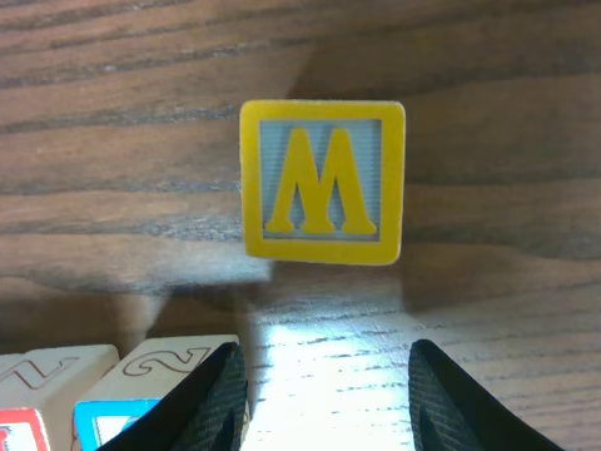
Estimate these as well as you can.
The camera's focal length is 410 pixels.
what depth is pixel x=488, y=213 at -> 0.101 m
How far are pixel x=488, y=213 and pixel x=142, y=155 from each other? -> 0.093 m
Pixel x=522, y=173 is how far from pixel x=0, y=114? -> 0.141 m
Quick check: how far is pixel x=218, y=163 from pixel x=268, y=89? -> 0.023 m
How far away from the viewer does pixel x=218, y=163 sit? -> 0.109 m
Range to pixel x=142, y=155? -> 0.112 m
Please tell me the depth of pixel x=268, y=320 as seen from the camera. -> 0.116 m
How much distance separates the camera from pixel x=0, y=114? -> 0.117 m
